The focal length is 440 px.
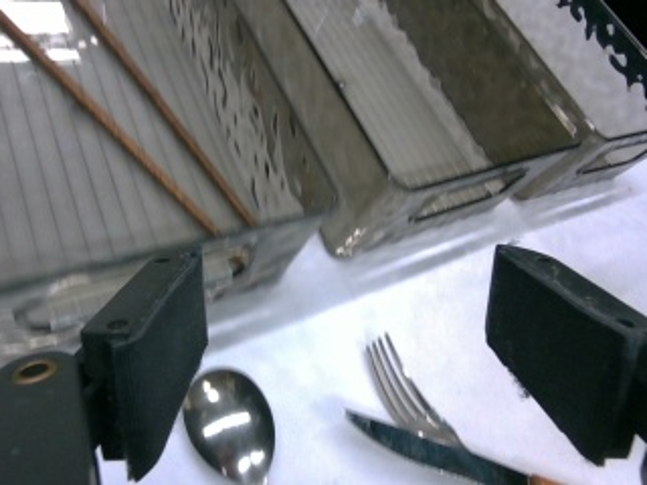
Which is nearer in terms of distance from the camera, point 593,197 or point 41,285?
point 41,285

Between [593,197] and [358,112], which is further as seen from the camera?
[593,197]

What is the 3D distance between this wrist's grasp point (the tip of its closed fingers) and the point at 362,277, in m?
0.145

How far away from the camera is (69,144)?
0.224 m

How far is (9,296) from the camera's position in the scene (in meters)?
0.122

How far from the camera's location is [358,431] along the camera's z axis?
213mm

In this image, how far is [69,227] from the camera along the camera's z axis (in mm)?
204

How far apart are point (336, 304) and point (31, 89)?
203mm

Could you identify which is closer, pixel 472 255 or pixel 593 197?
pixel 472 255

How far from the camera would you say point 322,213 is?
0.568 ft

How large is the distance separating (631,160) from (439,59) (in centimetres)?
18.0

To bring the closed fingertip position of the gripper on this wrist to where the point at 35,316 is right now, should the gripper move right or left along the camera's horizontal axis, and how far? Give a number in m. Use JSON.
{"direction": "left", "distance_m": 0.102}

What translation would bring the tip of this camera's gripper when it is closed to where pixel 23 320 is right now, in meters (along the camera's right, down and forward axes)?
(-0.105, 0.019, 0.026)

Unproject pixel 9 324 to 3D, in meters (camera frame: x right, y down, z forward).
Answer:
(-0.101, 0.026, 0.136)

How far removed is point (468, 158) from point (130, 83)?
0.797 feet

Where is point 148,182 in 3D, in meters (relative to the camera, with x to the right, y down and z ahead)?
(-0.093, -0.032, 0.230)

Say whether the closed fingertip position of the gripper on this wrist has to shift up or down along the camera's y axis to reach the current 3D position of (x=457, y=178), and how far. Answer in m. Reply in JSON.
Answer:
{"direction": "up", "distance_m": 0.037}

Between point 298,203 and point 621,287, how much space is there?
0.279 metres

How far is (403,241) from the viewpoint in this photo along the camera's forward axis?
28.0cm

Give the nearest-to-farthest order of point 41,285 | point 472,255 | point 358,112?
1. point 41,285
2. point 472,255
3. point 358,112

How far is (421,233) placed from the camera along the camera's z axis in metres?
0.288

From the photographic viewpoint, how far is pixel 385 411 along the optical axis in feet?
0.731

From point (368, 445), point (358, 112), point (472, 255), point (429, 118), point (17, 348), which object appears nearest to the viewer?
point (17, 348)

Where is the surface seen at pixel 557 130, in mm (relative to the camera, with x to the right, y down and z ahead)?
(147, -71, 279)

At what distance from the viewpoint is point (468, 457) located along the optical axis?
211 millimetres

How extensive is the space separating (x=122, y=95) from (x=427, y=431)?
0.247m

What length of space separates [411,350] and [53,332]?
0.175 metres
